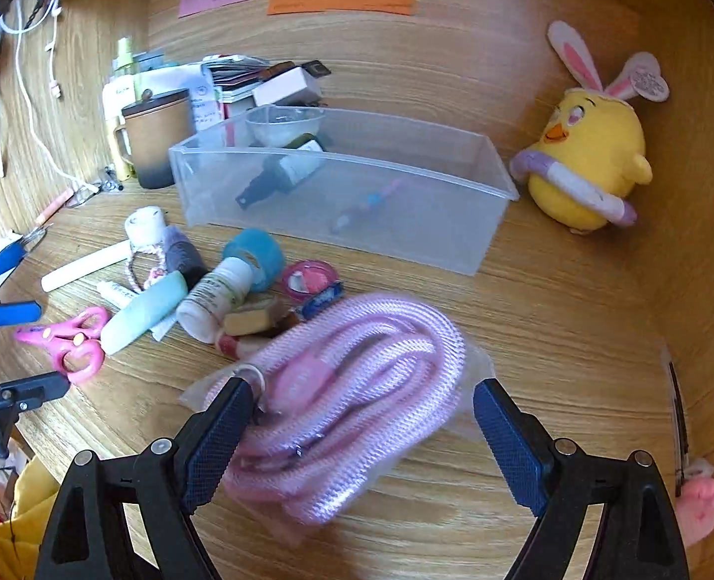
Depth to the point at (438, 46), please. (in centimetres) Around 29.9cm
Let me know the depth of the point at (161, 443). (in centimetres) Around 6.3cm
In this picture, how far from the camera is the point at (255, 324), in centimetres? Around 14.8cm
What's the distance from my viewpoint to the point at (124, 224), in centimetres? Around 25.5cm
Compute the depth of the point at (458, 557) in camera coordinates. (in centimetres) Around 8.8cm
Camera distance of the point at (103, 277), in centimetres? Around 19.7cm
